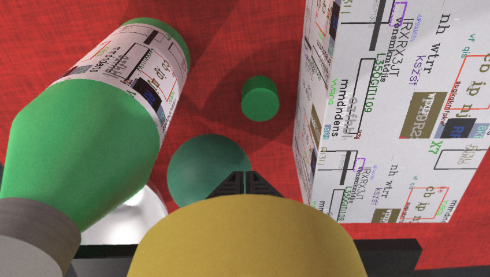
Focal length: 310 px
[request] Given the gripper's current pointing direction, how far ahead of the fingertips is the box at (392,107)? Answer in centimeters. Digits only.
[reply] 1.6
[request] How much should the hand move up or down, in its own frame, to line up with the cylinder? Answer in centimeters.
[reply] up: 0.6
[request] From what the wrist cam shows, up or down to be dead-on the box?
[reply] up
